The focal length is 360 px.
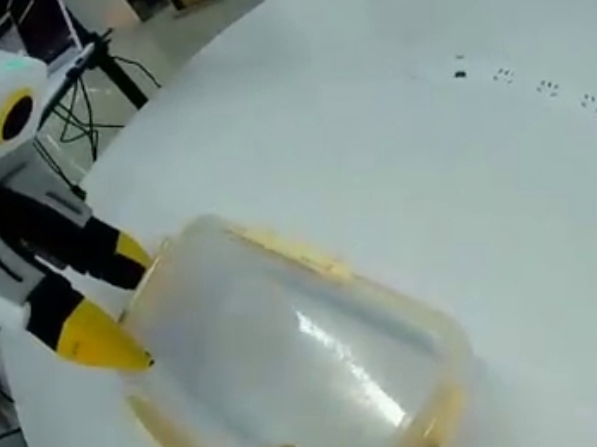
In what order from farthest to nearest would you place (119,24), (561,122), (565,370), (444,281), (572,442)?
(119,24), (561,122), (444,281), (565,370), (572,442)

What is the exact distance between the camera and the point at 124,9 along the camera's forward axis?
4.331m

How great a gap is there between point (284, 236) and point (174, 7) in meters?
5.081

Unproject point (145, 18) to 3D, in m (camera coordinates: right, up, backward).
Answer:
(-2.390, 3.160, -4.504)

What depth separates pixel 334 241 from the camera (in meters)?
0.249

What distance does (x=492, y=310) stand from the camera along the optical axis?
0.178 metres

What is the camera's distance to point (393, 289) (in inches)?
8.31

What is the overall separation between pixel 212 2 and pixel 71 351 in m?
4.579

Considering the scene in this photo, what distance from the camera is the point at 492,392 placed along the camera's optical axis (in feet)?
0.506

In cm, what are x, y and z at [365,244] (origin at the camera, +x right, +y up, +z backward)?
(4.4, -1.4, -23.8)

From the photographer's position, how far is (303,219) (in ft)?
0.892

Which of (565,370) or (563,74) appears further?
(563,74)

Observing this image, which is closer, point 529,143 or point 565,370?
point 565,370

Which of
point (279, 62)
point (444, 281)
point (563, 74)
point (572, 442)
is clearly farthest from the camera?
point (279, 62)

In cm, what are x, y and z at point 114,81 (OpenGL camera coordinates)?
(-43.5, 34.1, -72.4)

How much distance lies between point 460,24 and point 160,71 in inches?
116.83

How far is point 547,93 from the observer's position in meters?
0.246

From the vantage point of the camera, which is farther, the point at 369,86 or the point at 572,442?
the point at 369,86

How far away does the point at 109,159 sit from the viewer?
51.7 centimetres

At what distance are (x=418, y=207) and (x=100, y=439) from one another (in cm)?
32.9

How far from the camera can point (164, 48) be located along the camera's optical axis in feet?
10.507

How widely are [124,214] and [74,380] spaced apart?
196 mm

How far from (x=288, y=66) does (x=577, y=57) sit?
0.330 meters
